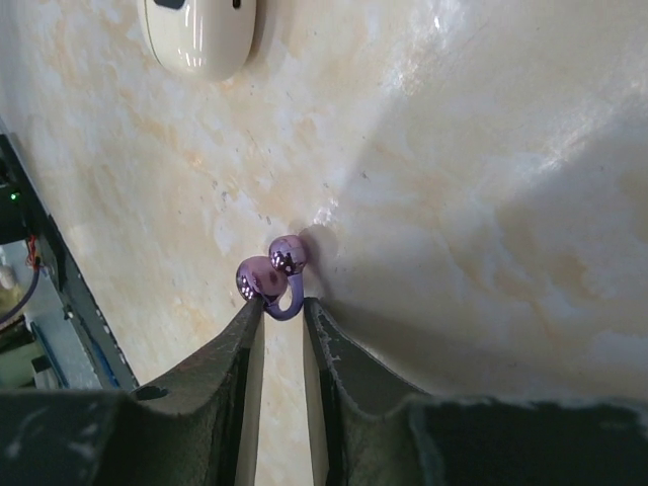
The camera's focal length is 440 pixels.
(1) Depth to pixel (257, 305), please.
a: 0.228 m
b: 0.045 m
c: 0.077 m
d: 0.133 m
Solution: d
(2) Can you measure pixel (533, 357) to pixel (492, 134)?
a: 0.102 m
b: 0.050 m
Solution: b
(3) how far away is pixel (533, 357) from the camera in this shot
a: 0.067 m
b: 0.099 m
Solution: b
